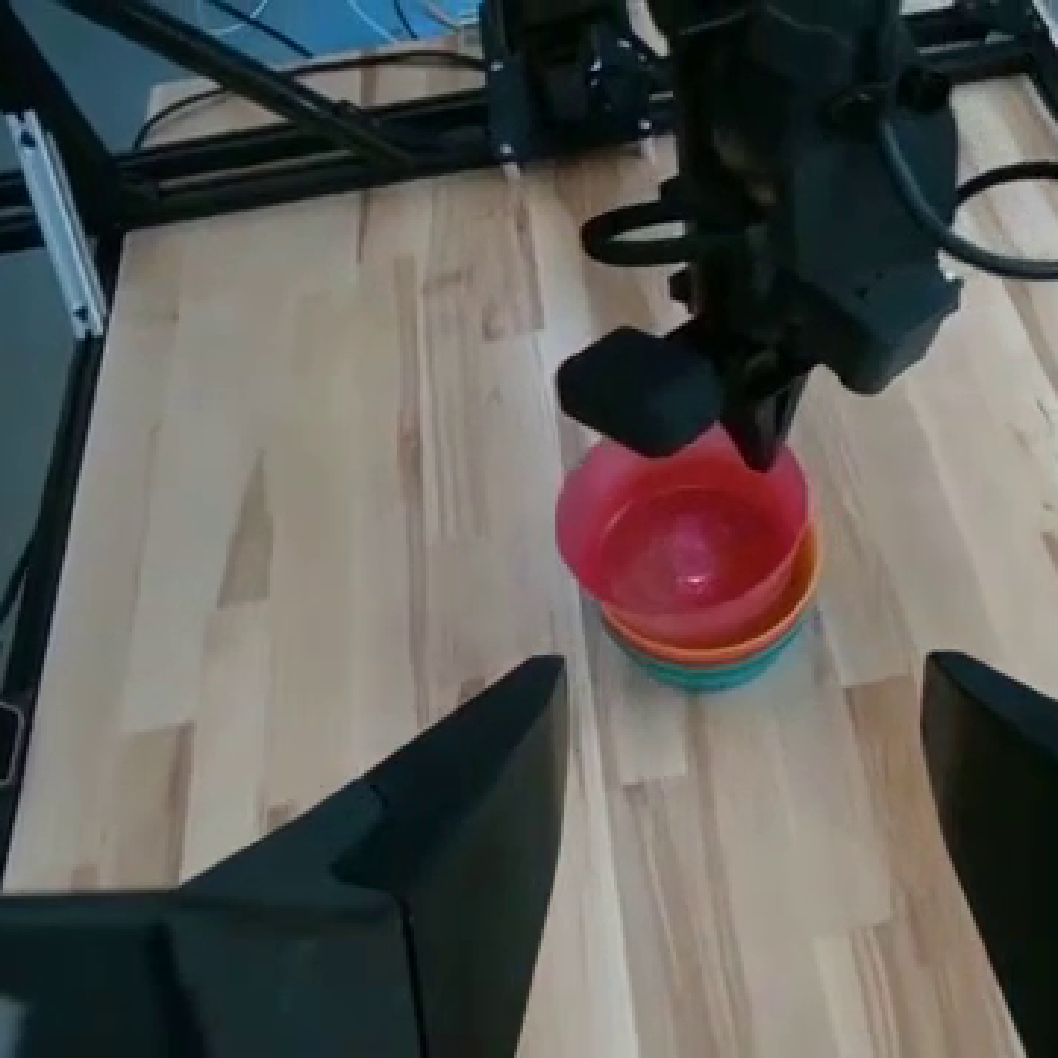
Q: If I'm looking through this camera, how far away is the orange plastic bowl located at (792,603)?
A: 48.0 cm
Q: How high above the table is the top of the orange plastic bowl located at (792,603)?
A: 6.7 cm
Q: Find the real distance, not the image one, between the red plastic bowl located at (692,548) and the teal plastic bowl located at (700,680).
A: 7.9 cm
